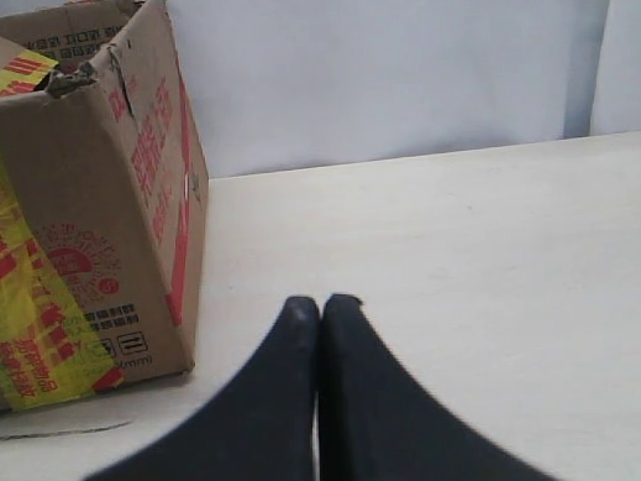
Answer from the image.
Q1. How much further from the camera does the point at x=5, y=416 appear to be than the taped box @ x=47, y=199? Reply in plain English.
A1. 70 mm behind.

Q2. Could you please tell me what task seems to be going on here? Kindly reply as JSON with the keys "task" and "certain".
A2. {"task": "unclear; the gripper is over a pale surface and isn't visibly holding anything", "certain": false}

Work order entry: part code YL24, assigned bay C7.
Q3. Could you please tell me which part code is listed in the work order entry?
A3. The part code listed is YL24.

Q4. depth check: the point at x=203, y=383 beyond the point at x=597, y=11?
A4. no

Q5. Estimate the distance that separates the point at x=421, y=123 and the taped box @ x=47, y=199. Reply in plain English.
A5. 440 mm or so.

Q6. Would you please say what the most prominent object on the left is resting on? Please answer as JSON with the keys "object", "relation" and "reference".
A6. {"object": "cardboard box", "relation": "on", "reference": "pale table-like surface"}

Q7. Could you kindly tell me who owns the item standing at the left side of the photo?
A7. Sorry, the photo can't show that.

